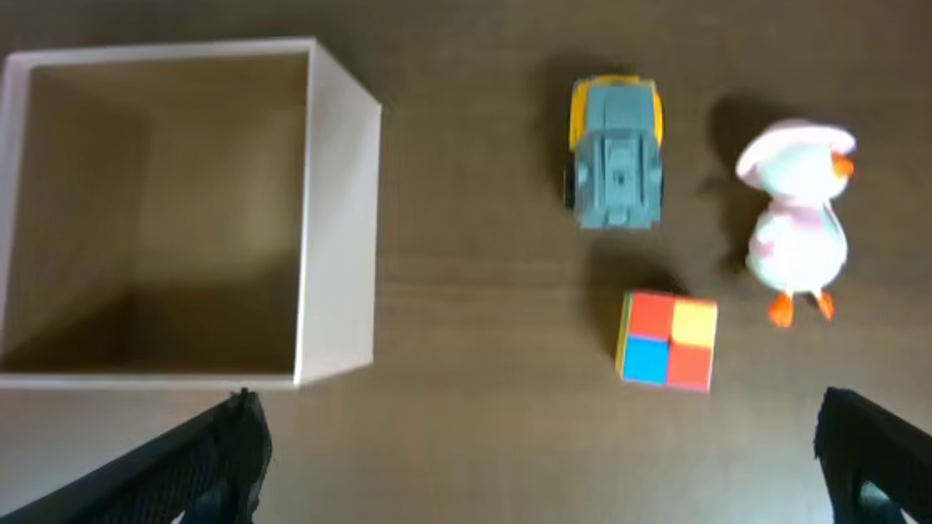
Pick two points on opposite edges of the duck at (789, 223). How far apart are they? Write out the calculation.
Actual span ≈ 13.1 cm
Endpoints: (782, 326), (798, 119)
Apparent span = √((798 − 782)² + (326 − 119)²) = 208 px
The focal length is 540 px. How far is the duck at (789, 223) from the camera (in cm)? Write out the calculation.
Depth = focal length × actual span ÷ apparent span = 540 × 13.1 ÷ 208 = 34.0 cm
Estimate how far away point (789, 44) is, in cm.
38.6
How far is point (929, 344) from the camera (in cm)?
34.9
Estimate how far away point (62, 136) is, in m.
0.335
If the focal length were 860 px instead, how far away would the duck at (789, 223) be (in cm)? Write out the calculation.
Depth = focal length × actual span ÷ apparent span = 860 × 13.1 ÷ 208 = 54.2 cm
